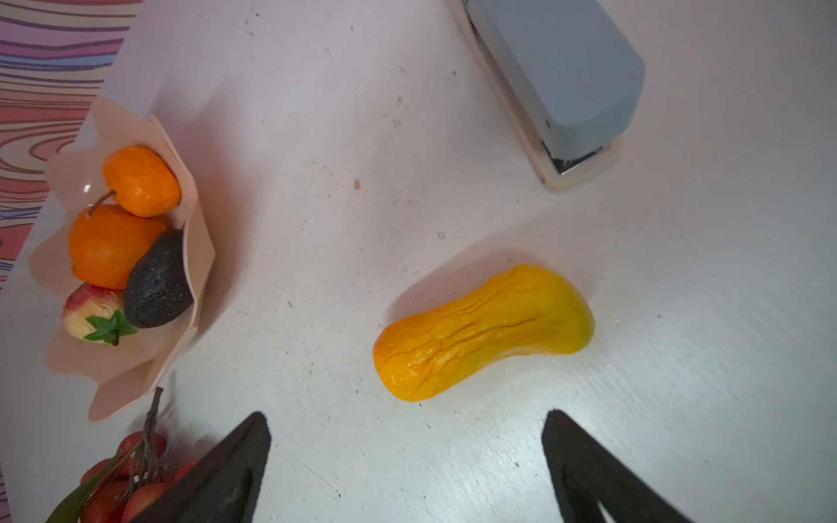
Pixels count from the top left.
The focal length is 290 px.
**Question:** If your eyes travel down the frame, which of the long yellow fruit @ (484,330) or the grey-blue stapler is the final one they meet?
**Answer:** The long yellow fruit.

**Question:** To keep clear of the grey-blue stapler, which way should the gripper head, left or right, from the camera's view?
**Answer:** Left.

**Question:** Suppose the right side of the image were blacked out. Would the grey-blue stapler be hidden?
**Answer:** Yes.

